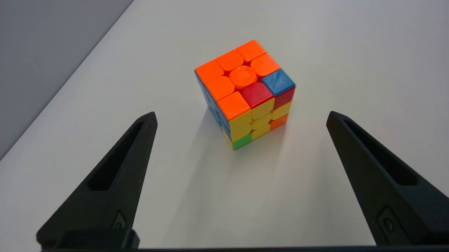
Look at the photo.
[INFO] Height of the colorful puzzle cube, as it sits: 2.6 inches
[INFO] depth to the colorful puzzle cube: 6.1 inches
